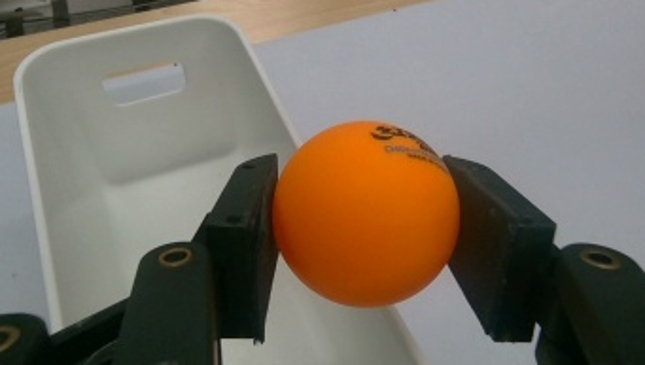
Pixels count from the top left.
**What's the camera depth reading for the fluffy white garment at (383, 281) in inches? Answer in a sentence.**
I can't tell, because I don't see any fluffy white garment.

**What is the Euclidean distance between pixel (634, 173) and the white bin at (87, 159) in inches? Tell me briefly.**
About 14.3 inches, straight-line.

